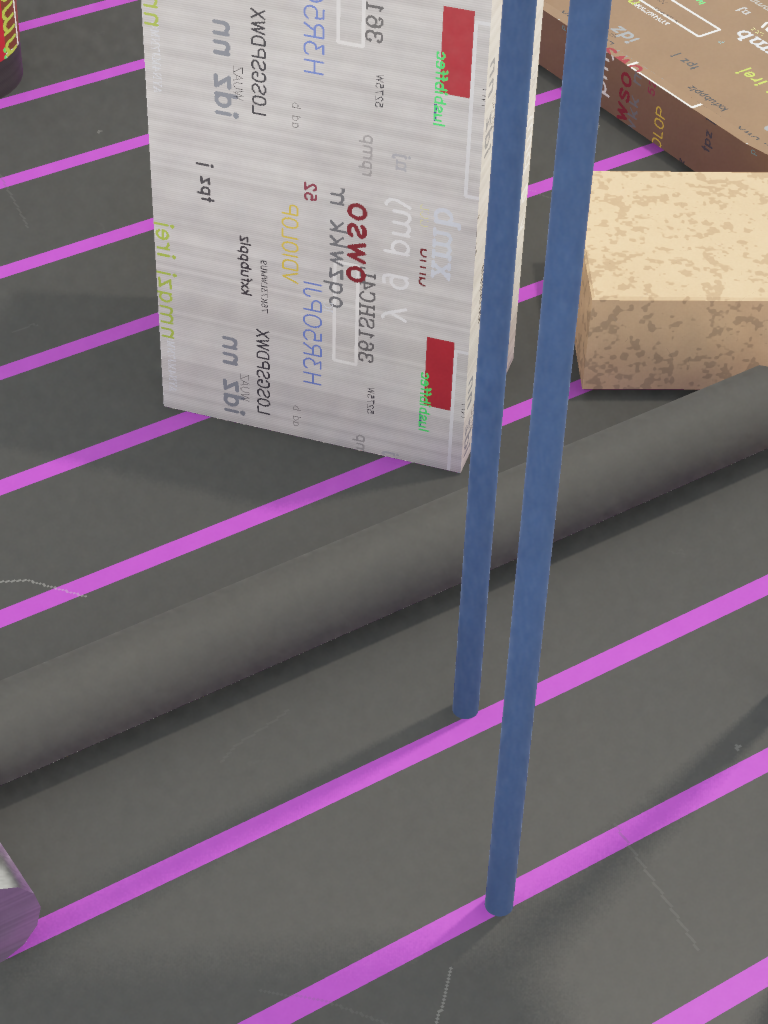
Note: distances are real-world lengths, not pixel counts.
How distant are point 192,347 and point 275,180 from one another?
0.071 metres

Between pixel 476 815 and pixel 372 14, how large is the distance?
8.23 inches

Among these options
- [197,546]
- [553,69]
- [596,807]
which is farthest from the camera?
[553,69]

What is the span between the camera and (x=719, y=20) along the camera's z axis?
0.837m

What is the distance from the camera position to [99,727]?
52.3cm

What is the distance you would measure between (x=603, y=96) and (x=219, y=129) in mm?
254

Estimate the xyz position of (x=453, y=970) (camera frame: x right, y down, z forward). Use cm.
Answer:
(1.6, 10.9, 48.7)

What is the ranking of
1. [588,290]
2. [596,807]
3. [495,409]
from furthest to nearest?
[588,290], [596,807], [495,409]

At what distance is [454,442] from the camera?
61.7cm

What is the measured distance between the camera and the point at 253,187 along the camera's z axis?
1.906 ft

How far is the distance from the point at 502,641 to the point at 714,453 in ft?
0.306

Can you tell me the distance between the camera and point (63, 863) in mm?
508

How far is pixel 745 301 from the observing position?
63.2 centimetres

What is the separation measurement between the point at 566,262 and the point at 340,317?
23.2 centimetres

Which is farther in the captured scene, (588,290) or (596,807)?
(588,290)

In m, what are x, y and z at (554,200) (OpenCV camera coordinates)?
(0.031, -0.056, 0.367)

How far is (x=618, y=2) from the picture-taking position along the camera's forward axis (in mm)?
847

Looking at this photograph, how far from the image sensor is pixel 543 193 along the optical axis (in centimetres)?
74.6

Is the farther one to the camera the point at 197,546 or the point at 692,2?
the point at 692,2

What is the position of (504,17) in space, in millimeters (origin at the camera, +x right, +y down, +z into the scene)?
(24, -100, 415)

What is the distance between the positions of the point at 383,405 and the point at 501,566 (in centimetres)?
6.3

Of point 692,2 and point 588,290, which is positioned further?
point 692,2

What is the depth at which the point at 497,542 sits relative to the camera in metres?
0.575
